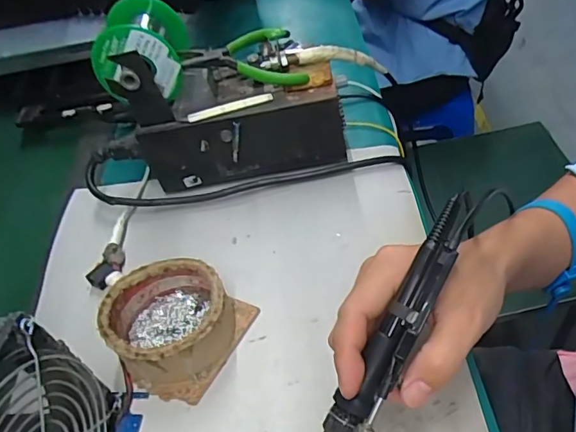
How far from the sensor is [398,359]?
0.251m

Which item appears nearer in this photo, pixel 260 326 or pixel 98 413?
pixel 98 413

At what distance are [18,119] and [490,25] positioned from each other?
2.749ft

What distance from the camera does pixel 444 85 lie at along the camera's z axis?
3.259 feet

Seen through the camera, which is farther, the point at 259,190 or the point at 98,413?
the point at 259,190

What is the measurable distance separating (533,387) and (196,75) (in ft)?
1.572

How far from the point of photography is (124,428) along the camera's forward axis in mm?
333

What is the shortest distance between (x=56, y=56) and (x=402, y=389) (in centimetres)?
55.1

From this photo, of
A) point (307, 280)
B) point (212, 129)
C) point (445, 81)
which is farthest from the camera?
point (445, 81)

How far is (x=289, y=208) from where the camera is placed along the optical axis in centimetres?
45.7

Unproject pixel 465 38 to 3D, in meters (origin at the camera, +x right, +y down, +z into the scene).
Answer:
(0.348, -0.343, 0.953)

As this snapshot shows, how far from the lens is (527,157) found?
2.798ft

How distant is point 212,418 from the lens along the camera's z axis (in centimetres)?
32.9

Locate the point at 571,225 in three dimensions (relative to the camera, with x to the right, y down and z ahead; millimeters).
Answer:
(223, 7, 357)

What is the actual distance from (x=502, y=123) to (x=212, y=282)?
6.237ft

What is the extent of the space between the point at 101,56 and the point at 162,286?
193mm

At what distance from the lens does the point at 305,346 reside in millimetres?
355

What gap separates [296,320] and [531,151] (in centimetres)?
68.6

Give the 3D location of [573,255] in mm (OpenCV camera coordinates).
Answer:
(225, 31, 355)

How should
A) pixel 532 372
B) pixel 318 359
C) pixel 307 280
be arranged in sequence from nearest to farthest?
1. pixel 318 359
2. pixel 307 280
3. pixel 532 372

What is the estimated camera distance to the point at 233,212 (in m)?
0.461

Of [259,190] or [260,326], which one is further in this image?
[259,190]

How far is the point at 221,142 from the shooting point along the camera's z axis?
0.452m
